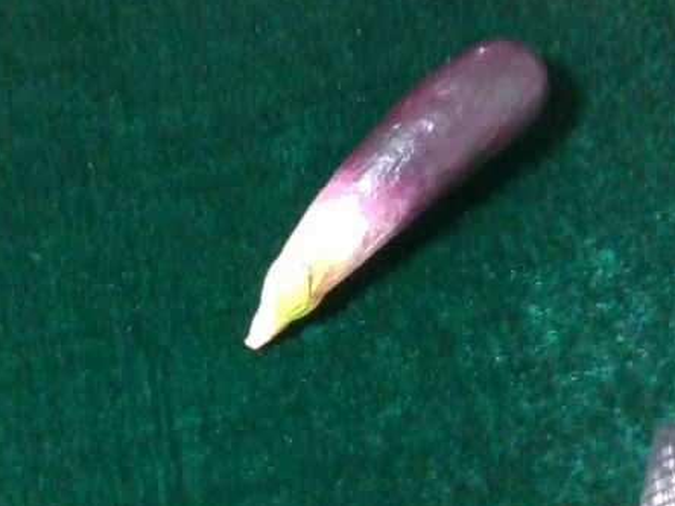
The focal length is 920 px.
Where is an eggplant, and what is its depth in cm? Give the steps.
Position in the image: (465, 111)
Endpoints: (263, 283), (536, 52)
Apparent size = √((536 - 263)² + (283 - 52)²) = 358 px
True size ≈ 15.1 cm
Depth = focal length · true size / apparent size = 920 · 15.1 / 358 = 38.8 cm
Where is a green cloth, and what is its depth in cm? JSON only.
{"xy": [84, 104], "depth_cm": 45.6}
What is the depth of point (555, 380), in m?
0.40
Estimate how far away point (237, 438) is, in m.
0.42
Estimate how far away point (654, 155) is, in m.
0.41
